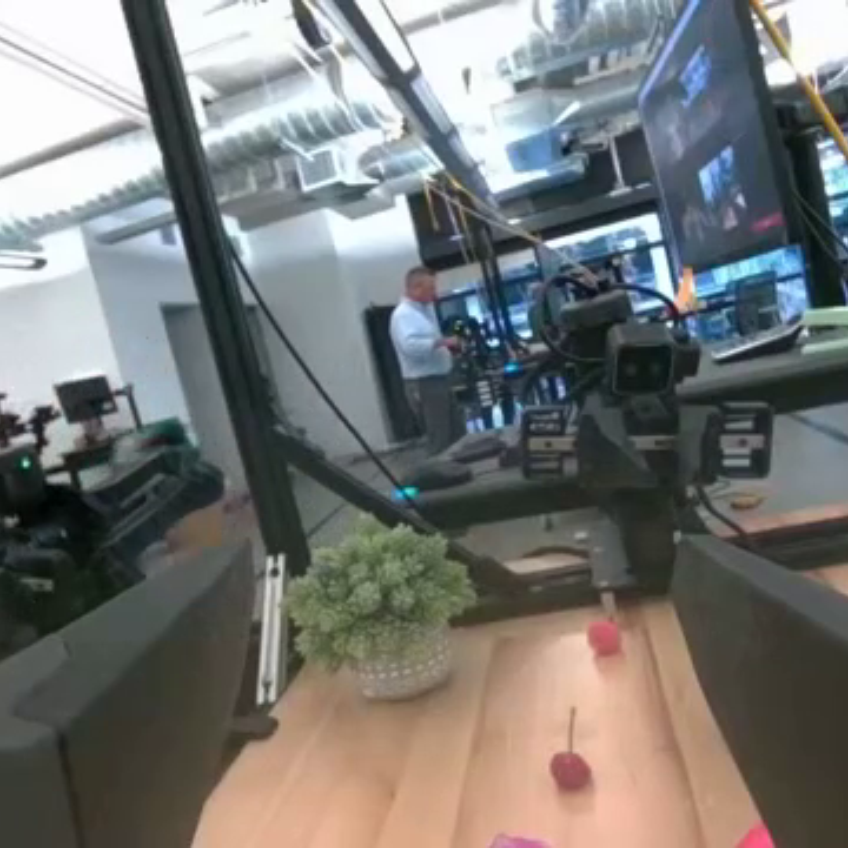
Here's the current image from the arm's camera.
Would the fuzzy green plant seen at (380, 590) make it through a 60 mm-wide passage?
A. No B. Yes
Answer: A.
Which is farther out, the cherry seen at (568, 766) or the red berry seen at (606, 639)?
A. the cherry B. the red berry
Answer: B.
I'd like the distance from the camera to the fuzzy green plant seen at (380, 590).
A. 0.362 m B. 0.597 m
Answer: B.
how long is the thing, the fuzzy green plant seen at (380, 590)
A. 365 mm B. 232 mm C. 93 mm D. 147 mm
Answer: D.
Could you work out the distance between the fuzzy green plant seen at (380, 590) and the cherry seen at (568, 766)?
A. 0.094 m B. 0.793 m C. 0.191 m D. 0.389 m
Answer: C.
